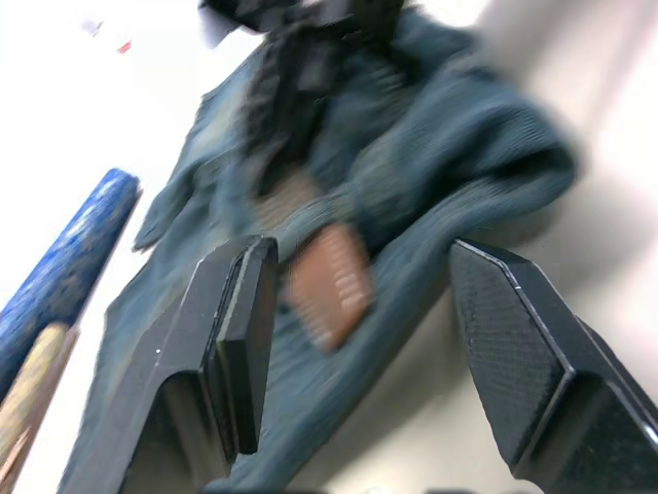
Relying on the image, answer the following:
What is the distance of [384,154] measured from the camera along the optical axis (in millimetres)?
123

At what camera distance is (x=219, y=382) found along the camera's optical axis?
0.06 meters

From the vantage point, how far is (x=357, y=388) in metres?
0.12

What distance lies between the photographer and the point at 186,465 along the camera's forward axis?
0.191ft

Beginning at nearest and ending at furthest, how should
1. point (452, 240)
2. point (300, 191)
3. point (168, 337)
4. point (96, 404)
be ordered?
point (168, 337) < point (452, 240) < point (300, 191) < point (96, 404)

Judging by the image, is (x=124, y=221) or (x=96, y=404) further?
(x=124, y=221)

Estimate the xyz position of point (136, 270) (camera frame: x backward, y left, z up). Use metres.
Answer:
(-0.441, 0.211, -0.025)

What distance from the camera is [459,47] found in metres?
0.17

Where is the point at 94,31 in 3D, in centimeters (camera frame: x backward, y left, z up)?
(-68.5, 40.2, 37.1)

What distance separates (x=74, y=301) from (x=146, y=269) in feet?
0.78

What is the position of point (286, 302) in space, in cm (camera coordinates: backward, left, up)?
(-16.2, 1.7, -2.2)

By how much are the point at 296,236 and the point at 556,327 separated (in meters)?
0.10

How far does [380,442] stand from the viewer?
0.11m

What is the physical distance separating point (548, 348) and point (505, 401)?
0.02 m

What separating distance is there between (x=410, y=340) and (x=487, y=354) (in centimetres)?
4.6

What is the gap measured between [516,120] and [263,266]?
2.53 inches

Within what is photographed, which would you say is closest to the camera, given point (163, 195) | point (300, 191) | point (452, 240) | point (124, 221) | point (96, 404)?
point (452, 240)

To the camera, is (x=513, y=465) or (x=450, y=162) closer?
(x=513, y=465)

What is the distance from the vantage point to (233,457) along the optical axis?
67 millimetres

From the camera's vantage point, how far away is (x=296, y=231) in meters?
0.15

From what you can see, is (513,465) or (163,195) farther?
(163,195)

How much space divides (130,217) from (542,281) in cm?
65.4

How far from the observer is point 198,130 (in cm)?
54.5
